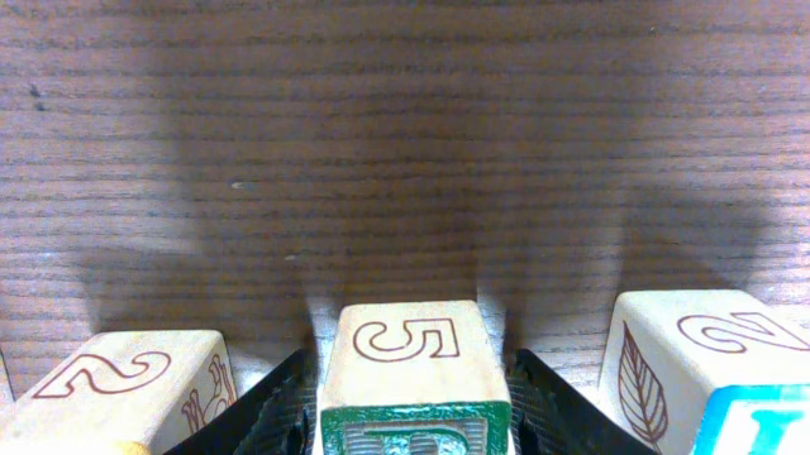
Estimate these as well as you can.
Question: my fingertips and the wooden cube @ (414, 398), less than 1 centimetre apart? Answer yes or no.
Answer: No

